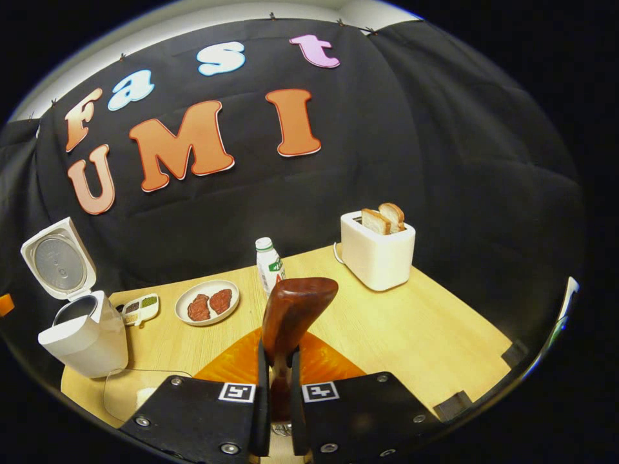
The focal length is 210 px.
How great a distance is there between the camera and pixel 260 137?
621 mm

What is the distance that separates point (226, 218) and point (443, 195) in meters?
0.849

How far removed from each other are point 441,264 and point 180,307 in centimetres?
101.5

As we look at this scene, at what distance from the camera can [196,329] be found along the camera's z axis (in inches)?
16.29

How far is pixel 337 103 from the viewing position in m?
0.647

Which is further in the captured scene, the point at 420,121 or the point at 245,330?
the point at 420,121

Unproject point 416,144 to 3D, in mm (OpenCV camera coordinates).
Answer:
(492, -433, 759)

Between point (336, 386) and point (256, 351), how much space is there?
0.177ft

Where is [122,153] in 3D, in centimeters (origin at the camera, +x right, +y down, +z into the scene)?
(-66.4, -34.5, 47.1)

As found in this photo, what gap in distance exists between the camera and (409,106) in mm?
685

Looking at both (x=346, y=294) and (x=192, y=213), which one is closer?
(x=346, y=294)

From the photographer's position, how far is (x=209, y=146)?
22.80 inches

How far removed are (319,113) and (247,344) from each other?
0.790m

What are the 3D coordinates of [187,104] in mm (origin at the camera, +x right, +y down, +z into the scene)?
(-396, -516, 498)

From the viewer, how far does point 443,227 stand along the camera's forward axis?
0.736m

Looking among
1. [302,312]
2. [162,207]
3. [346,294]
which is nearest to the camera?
[302,312]

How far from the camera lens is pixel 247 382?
0.067 m

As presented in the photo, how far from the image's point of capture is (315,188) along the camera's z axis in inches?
28.99

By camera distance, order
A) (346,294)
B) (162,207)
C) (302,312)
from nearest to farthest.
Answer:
1. (302,312)
2. (346,294)
3. (162,207)

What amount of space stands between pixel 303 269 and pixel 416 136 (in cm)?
80.8

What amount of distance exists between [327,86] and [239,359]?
2.961ft

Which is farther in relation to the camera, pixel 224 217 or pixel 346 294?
pixel 224 217

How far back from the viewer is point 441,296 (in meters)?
0.393
